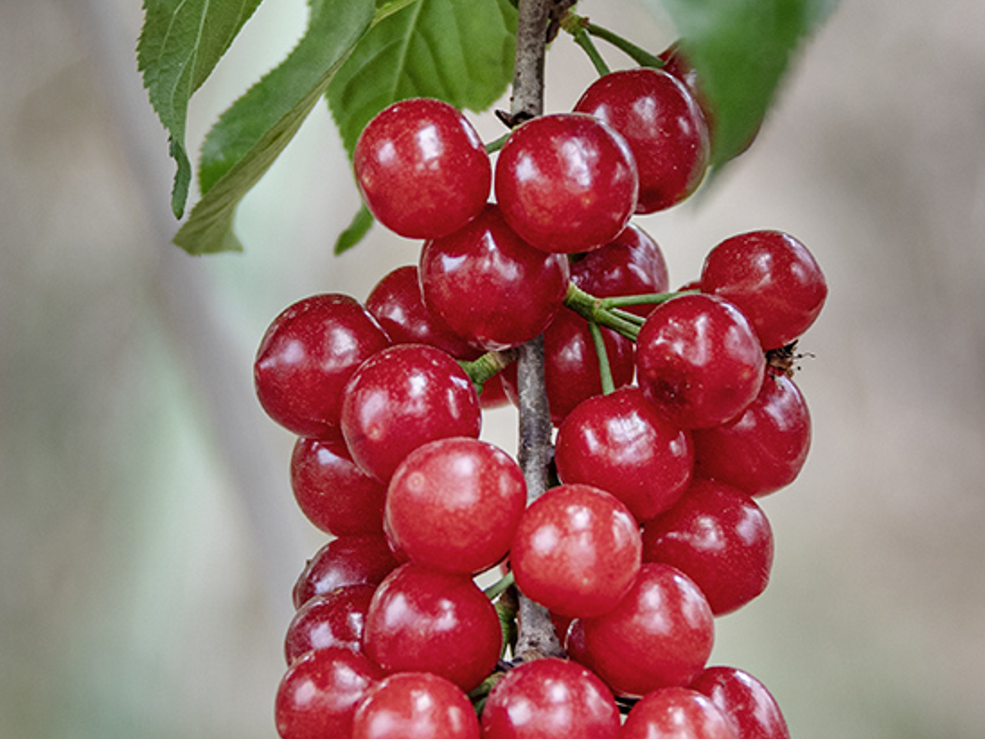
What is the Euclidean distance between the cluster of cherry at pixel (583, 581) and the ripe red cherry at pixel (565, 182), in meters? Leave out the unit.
0.041
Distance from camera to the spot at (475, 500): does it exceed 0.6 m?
No
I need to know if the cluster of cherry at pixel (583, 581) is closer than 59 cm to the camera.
Yes
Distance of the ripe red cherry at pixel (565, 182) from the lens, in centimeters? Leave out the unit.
28.5
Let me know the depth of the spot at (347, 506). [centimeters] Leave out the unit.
30.9
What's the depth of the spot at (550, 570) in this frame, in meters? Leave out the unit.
0.280
